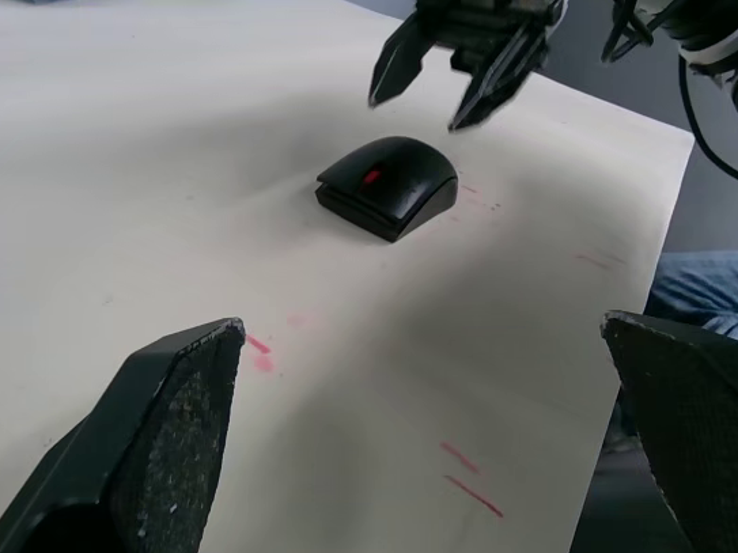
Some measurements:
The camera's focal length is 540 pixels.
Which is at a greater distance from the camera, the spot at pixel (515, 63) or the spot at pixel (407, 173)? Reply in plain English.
The spot at pixel (407, 173), I'd say.

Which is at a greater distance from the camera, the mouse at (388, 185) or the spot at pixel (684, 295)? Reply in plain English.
The spot at pixel (684, 295), I'd say.

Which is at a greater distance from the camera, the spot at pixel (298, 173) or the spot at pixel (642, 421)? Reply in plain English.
The spot at pixel (298, 173), I'd say.

